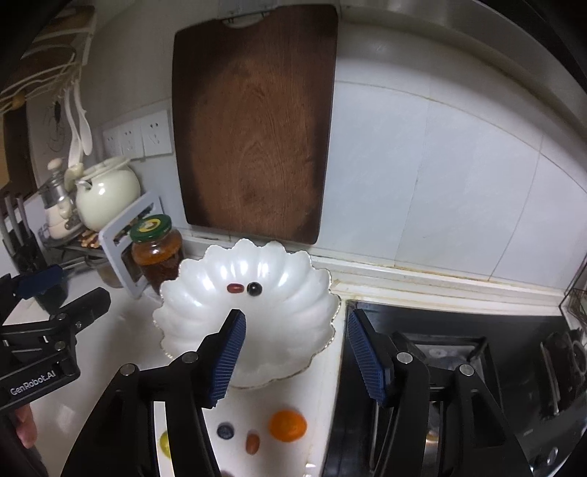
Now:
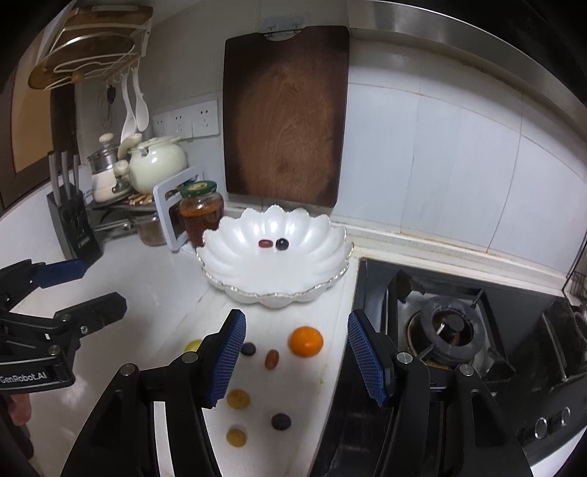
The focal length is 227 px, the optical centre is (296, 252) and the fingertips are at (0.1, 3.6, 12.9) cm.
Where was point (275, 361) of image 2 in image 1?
[256, 446]
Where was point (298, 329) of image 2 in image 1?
[278, 414]
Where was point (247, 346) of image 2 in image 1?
[224, 431]
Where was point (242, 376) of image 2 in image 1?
[223, 457]
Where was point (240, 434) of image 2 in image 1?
out of view
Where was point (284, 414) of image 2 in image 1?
out of view
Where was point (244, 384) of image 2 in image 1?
[226, 464]
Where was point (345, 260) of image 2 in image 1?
[331, 321]
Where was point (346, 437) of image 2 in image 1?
out of view
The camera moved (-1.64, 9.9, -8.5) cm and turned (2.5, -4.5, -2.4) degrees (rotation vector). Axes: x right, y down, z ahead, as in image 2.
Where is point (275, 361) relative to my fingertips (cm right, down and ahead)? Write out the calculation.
In image 1: (256, 446)
Lens distortion: too large to triangulate
Estimated depth: about 27.4 cm
Right of the camera: about -2.8 cm
Down from the camera: about 14.4 cm
Offset = (right, down, depth) - fingertips = (-2.8, 14.4, 27.4) - (0.1, 3.6, 12.9) = (-2.9, 10.8, 14.5) cm
Between the fingers? no
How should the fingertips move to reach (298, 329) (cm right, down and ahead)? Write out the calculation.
In image 1: (278, 414)
Lens distortion: too large to triangulate
Estimated depth: about 29.3 cm
Right of the camera: about 0.3 cm
Down from the camera: about 10.4 cm
Offset = (right, down, depth) - fingertips = (0.3, 10.4, 29.3) - (0.1, 3.6, 12.9) = (0.2, 6.8, 16.4) cm
Between the fingers? no
